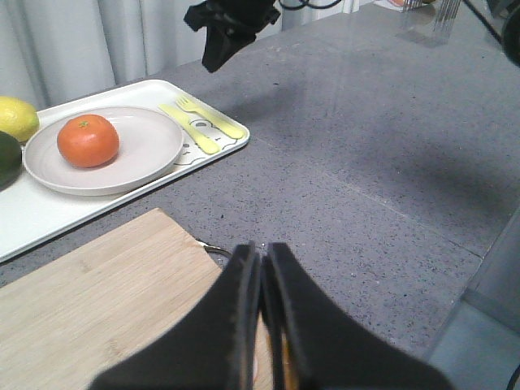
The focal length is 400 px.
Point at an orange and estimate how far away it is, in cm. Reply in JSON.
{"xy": [87, 138], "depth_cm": 48.4}
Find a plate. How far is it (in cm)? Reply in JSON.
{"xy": [150, 136], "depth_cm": 59.0}
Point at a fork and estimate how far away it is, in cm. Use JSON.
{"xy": [183, 101], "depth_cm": 66.9}
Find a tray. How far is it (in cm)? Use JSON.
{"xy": [36, 213], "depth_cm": 44.9}
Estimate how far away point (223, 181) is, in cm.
51.3
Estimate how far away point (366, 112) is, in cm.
67.9
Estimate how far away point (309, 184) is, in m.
0.52
